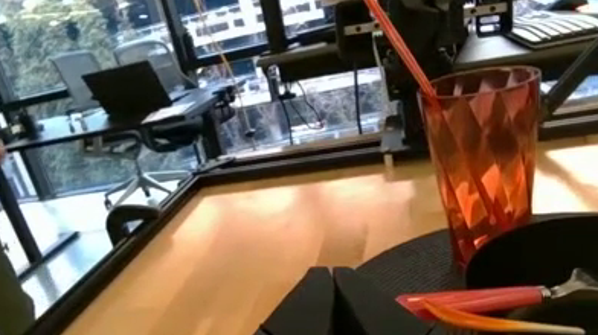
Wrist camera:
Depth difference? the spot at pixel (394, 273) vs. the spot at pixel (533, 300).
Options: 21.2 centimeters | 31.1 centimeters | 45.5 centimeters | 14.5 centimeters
14.5 centimeters
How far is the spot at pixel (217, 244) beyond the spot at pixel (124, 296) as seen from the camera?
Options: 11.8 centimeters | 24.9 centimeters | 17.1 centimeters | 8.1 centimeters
8.1 centimeters
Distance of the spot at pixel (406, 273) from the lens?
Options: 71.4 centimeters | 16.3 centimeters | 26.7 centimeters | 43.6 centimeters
43.6 centimeters
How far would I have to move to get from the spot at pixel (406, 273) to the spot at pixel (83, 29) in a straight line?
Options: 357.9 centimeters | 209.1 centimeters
357.9 centimeters
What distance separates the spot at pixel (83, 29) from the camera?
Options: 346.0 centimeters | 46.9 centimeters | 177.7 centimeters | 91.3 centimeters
346.0 centimeters
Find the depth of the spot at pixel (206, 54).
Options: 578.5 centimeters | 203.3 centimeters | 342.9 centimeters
342.9 centimeters
